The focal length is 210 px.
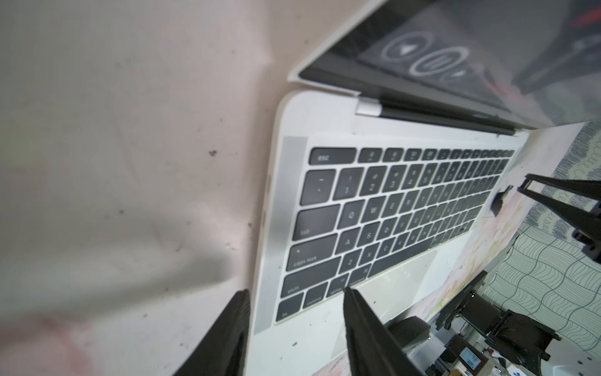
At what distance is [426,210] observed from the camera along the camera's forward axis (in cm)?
16.1

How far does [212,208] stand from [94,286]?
1.64 inches

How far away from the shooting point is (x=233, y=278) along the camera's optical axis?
95 mm

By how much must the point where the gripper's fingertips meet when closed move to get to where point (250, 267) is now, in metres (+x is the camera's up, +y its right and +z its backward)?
(0.014, -0.021, -0.001)

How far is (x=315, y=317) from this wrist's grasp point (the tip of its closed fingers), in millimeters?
59

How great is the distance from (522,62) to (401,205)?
83mm

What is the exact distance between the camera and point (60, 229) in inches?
2.24

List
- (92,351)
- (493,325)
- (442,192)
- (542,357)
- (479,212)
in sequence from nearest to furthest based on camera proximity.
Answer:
(92,351) < (442,192) < (479,212) < (542,357) < (493,325)

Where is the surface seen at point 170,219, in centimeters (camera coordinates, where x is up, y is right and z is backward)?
(-1.1, -4.2, -7.1)

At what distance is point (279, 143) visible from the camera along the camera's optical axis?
0.232 ft

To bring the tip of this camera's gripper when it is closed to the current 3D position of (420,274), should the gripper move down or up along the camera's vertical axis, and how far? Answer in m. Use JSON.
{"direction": "down", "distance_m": 0.043}

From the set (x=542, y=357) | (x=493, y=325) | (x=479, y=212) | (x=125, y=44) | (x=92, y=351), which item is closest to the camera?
(x=125, y=44)

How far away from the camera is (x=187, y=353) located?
0.103 m

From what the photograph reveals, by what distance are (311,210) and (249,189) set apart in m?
0.029

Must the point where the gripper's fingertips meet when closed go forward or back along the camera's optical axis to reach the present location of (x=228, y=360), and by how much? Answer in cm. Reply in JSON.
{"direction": "back", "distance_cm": 2.7}

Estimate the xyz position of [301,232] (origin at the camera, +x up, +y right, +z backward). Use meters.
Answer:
(-0.021, 0.002, -0.096)

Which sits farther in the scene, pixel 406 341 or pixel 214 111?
pixel 406 341

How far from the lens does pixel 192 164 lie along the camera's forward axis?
0.220ft

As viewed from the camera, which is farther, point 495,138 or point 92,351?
point 495,138

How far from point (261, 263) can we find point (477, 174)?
0.205 metres

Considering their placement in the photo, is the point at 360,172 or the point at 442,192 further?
the point at 442,192

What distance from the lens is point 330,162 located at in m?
0.087

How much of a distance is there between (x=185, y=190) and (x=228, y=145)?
0.019 m

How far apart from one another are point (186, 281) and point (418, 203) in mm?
146

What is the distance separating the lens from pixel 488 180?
0.215 meters

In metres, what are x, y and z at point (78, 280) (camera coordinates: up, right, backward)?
(-0.028, -0.067, -0.064)

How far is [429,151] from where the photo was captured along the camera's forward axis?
0.124 meters
